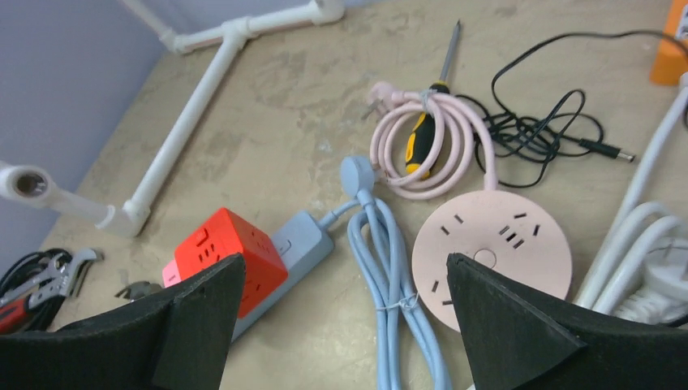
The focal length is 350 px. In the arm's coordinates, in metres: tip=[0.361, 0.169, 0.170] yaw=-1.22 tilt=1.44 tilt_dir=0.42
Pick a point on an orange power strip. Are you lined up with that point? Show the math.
Orange power strip: pixel (669, 67)
Spot straight below the gripper: (427, 329)
Gap right in the image ≈ 0.200 m
Gap up in the image ≈ 0.156 m
Image right, in the arm's axes = (cos(yaw), sin(yaw)) = (cos(-1.22), sin(-1.22)) = (0.344, -0.939)
Image up, in the arm's axes = (-sin(yaw), cos(yaw)) = (0.939, 0.344)
Move = gap right * image right + gap up * image up = 0.200 * (0.344, -0.939) + 0.156 * (0.939, 0.344) = (0.215, -0.134) m
New position = tip + move = (0.361, 0.169) + (0.215, -0.134) = (0.576, 0.035) m
Distance to move = sqrt(0.215^2 + (-0.134)^2) = 0.253 m
Lined up (within 0.02 m)? 0.253 >= 0.02, so no
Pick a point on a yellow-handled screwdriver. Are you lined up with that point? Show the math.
Yellow-handled screwdriver: pixel (421, 138)
Spot straight below the gripper: (427, 329)
Gap right in the image ≈ 0.020 m
Gap up in the image ≈ 0.153 m
Image right, in the arm's axes = (cos(yaw), sin(yaw)) = (cos(-1.22), sin(-1.22)) = (0.344, -0.939)
Image up, in the arm's axes = (-sin(yaw), cos(yaw)) = (0.939, 0.344)
Move = gap right * image right + gap up * image up = 0.020 * (0.344, -0.939) + 0.153 * (0.939, 0.344) = (0.151, 0.034) m
New position = tip + move = (0.361, 0.169) + (0.151, 0.034) = (0.512, 0.203) m
Distance to move = sqrt(0.151^2 + 0.034^2) = 0.155 m
Lined up (within 0.02 m)? 0.155 >= 0.02, so no
